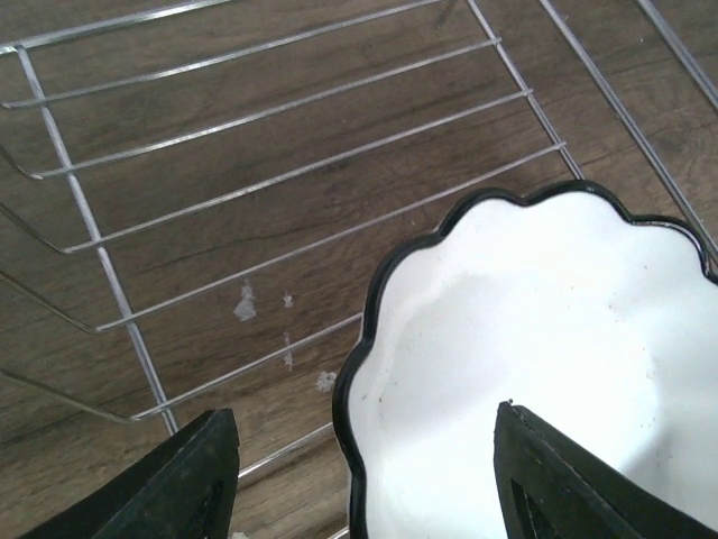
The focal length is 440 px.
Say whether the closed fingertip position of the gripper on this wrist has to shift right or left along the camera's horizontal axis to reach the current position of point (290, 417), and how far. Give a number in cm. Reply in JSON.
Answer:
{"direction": "left", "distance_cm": 2.9}

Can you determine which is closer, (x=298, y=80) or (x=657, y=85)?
(x=298, y=80)

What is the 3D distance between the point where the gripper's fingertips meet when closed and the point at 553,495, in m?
0.04

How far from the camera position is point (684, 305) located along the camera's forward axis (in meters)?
0.14

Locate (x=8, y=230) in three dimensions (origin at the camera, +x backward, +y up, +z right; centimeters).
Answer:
(-17.2, 1.7, -14.1)

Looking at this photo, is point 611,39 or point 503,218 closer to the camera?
point 503,218

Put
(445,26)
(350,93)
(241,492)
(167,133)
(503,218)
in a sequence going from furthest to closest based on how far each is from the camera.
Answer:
1. (445,26)
2. (350,93)
3. (167,133)
4. (241,492)
5. (503,218)

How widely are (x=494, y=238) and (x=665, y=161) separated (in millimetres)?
169

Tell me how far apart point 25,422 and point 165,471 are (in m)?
0.13

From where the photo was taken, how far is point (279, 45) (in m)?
0.22

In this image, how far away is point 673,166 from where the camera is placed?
24.0cm

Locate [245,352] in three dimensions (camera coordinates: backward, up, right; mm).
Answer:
(-175, -31, -47)

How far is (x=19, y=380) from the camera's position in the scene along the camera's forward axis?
158 mm

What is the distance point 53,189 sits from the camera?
180mm

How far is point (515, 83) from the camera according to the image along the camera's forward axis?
0.24 metres

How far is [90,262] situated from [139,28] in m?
0.12

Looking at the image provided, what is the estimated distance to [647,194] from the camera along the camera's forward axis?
0.23 m

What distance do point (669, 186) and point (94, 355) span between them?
0.942 ft

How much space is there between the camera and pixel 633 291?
0.499 feet

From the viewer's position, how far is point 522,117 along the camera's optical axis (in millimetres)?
232

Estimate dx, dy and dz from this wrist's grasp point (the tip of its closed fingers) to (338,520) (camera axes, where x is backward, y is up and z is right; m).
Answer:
(-0.069, -0.058, -0.010)

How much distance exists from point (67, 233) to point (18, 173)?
0.03 metres

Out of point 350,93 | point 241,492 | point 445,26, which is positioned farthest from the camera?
point 445,26

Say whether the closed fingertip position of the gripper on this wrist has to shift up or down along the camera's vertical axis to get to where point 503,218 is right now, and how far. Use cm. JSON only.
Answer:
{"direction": "up", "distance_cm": 5.2}

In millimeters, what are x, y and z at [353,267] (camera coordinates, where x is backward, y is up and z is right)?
(-193, 2, -4)

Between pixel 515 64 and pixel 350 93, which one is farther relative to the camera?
pixel 515 64

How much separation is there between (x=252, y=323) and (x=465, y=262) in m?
0.09
